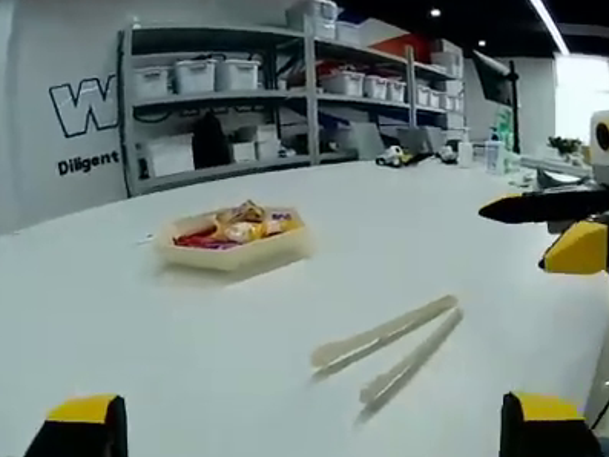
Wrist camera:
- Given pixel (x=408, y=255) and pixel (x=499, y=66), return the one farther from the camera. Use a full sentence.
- Of pixel (x=408, y=255) and pixel (x=499, y=66), the one with the larger depth is pixel (x=499, y=66).
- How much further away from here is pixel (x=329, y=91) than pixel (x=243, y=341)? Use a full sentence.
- The depth of pixel (x=329, y=91) exceeds that of pixel (x=243, y=341) by 2.726 metres.
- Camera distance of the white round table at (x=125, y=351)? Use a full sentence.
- The depth of the white round table at (x=125, y=351) is 0.221 metres.
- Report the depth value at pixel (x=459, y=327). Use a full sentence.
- The scene depth at pixel (x=459, y=327) is 0.235 metres.
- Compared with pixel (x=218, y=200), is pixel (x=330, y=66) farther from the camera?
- Yes
